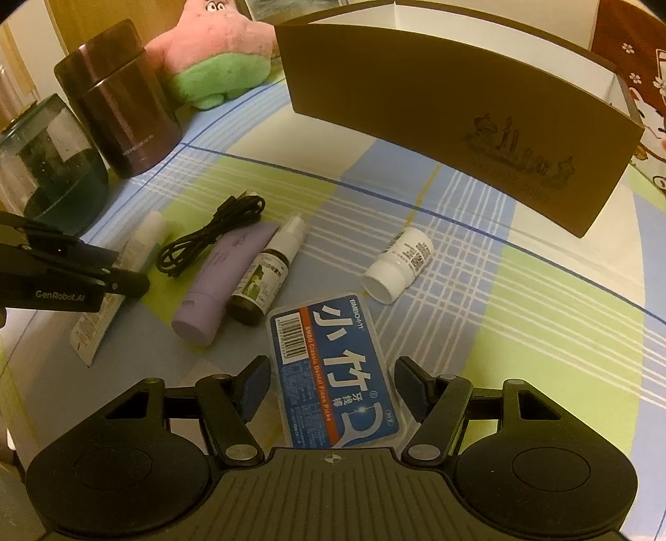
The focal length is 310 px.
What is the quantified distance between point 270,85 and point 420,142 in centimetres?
28.0

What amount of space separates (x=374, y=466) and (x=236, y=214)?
0.214 m

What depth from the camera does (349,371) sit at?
0.129 meters

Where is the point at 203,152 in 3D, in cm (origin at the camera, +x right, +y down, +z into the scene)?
(-15.0, -15.7, 31.6)

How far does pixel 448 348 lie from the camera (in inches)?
6.89

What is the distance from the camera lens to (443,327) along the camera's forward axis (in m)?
0.183

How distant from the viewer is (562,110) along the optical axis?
13.8 centimetres

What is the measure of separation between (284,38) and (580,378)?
1.282 ft

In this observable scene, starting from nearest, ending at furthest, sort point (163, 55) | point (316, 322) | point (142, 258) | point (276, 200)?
point (316, 322)
point (142, 258)
point (276, 200)
point (163, 55)

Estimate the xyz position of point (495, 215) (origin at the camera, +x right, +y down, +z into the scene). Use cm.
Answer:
(13.2, -5.9, 22.2)

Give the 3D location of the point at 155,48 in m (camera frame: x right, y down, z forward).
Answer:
(-0.238, -0.322, 0.274)

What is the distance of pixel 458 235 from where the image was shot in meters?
0.217

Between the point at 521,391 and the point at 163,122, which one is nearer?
the point at 521,391

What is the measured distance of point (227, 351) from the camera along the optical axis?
0.615 ft

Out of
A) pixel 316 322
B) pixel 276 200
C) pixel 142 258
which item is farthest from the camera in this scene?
pixel 276 200

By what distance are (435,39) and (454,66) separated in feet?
0.082

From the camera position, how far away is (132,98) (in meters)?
0.245

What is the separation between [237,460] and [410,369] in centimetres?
7.9

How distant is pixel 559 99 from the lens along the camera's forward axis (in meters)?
0.134

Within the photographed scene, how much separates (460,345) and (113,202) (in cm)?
38.6

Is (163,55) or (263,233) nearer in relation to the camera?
(263,233)

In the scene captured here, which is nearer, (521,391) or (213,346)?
(521,391)

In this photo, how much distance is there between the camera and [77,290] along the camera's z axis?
133 millimetres
